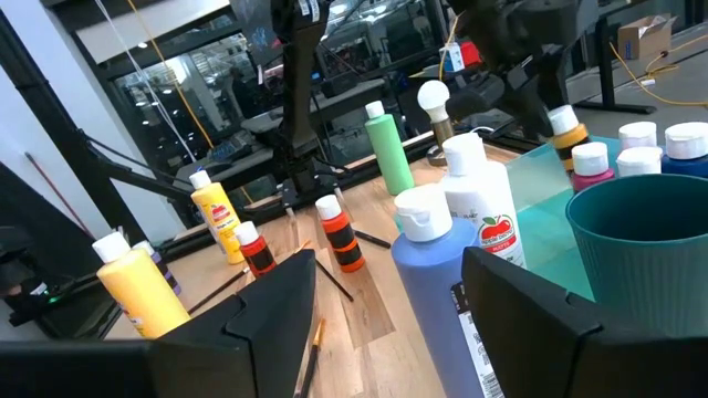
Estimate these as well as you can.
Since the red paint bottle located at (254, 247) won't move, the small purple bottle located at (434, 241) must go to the left in the image to meet it.
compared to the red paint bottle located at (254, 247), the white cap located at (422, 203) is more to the right in this shot.
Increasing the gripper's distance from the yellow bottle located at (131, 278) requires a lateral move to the right.
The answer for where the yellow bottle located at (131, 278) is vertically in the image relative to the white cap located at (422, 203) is down.
